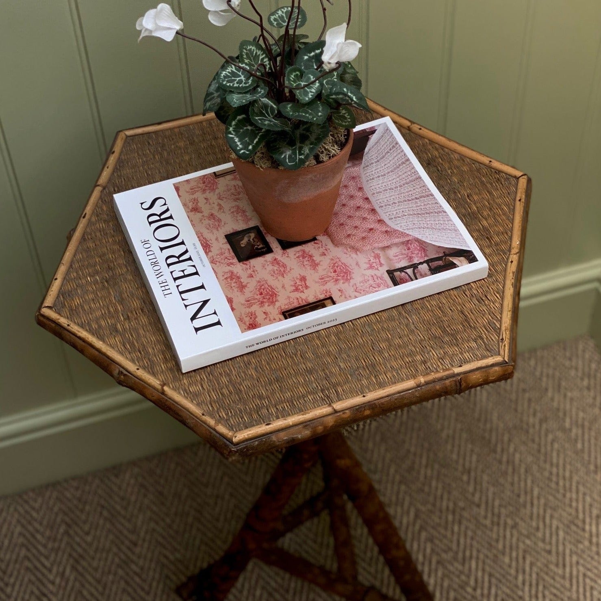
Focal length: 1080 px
What would you say the width of the woven rattan tabletop is, in m? Just the number.
0.407
Please estimate the real-world length of the magazine cover, taking its longest visible dimension. Measure in m. Just the number.
0.287
The woven rattan tabletop at pixel (315, 359) is how far from the terracotta pot at pixel (295, 196), in m? Just the number.
0.141
